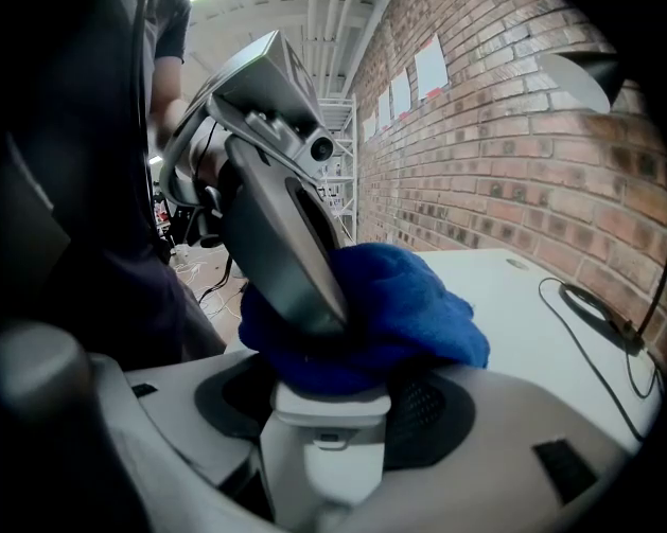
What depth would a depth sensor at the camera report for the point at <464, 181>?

42.7 cm

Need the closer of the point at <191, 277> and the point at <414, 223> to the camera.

the point at <414, 223>

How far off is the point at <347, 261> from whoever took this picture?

7.8 cm

